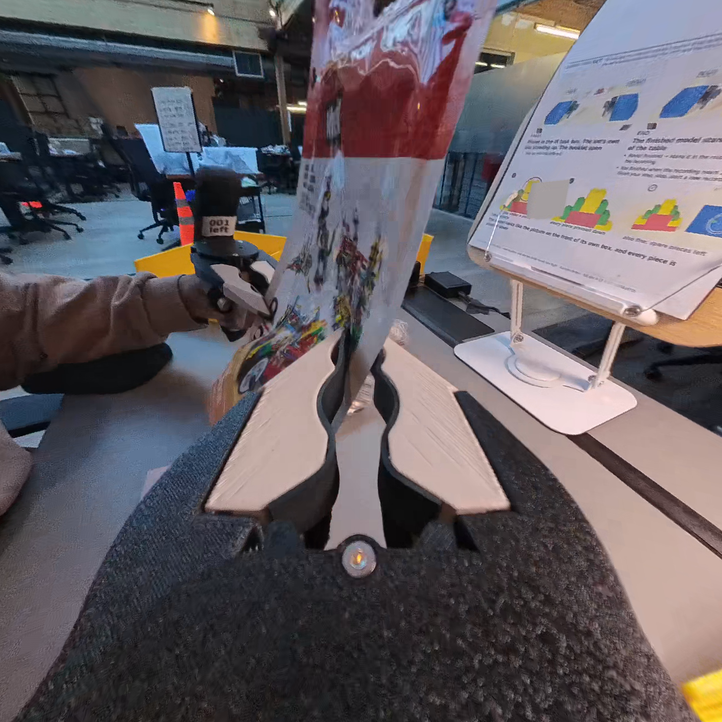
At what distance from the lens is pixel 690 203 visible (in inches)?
10.96

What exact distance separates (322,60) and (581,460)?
0.422m

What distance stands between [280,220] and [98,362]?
4659 mm

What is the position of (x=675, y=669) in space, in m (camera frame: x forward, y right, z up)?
(0.207, 0.214, -0.210)

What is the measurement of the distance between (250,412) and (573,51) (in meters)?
0.580

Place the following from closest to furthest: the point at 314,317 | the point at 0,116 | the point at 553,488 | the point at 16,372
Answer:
1. the point at 553,488
2. the point at 314,317
3. the point at 16,372
4. the point at 0,116

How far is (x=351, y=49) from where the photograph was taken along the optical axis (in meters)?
0.120

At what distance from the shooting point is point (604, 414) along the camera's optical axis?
402mm

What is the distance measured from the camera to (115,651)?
0.138 ft

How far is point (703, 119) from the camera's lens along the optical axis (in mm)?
278

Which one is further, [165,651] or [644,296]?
[644,296]

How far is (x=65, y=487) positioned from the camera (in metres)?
0.312

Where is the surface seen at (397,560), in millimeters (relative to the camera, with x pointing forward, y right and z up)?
(51, 6, -33)

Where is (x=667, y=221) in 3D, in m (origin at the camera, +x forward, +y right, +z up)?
(0.290, 0.290, 0.132)

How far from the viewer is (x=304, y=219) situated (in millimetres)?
191

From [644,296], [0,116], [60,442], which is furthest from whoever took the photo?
[0,116]

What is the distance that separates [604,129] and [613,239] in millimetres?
132

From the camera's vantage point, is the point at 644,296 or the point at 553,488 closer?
the point at 553,488

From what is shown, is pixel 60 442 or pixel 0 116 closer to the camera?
pixel 60 442

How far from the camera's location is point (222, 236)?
389 mm

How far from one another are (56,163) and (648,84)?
23.858ft

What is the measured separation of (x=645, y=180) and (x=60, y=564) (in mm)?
641

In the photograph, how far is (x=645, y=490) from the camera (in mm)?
317
